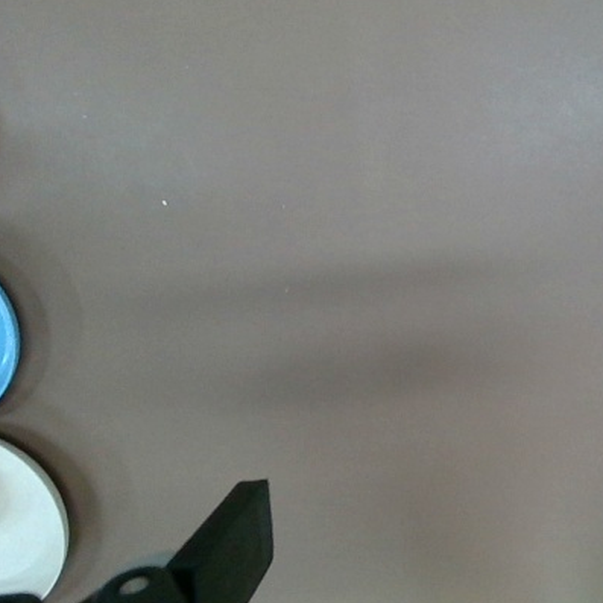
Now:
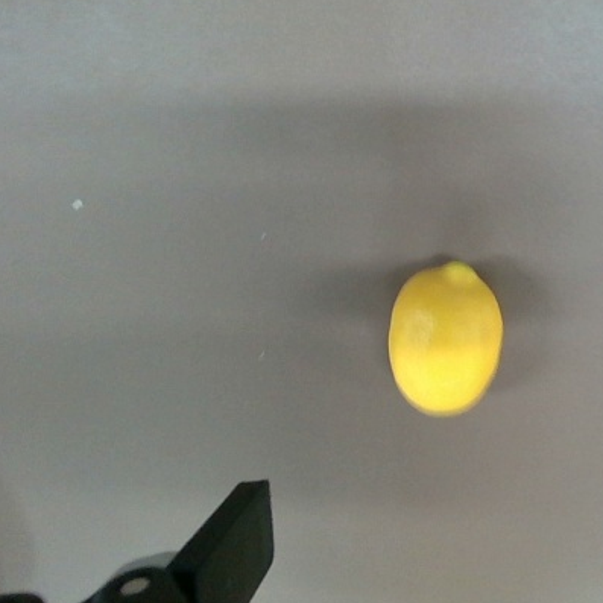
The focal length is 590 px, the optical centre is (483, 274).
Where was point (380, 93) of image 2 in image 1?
[351, 103]
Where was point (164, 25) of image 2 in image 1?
[220, 80]
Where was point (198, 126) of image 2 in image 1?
[242, 138]
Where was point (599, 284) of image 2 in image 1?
[499, 204]
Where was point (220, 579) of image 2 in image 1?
on the gripper
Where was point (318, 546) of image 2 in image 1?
[338, 430]
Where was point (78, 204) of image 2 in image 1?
[167, 198]
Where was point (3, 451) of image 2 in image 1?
[111, 389]
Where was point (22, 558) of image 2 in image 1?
[122, 477]
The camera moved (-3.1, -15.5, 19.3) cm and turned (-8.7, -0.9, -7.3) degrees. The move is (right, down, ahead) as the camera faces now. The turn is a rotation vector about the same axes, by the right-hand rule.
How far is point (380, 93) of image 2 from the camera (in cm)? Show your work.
Match in image 1: (351, 103)
Lens distortion: small
With the camera's turn undone = (351, 103) rotated by (8.7, 0.9, 7.3) degrees = (383, -15)
Disparity in y = -15 − 93 = -108 px
Pixels from centre = -15 − 274 = -289 px
Depth = (focal length × move down − pixels from centre × move ahead) ÷ disparity = (590 × (-15.5) − (-289) × 19.3) ÷ (-108) = (-9145 − (-5577.7)) ÷ (-108) = -3567.3 ÷ (-108) = 33.0 cm
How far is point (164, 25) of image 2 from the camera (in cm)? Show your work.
Match in image 1: (220, 80)
Lens distortion: small
With the camera's turn undone = (220, 80) rotated by (8.7, 0.9, 7.3) degrees = (248, -58)
Disparity in x = 248 − 164 = 84 px
Pixels from centre = 248 − 483 = -235 px
Depth = (focal length × move right − pixels from centre × move ahead) ÷ disparity = (590 × (-3.1) − (-235) × 19.3) ÷ 84 = (-1829 − (-4535.5)) ÷ 84 = 2706.5 ÷ 84 = 32.2 cm
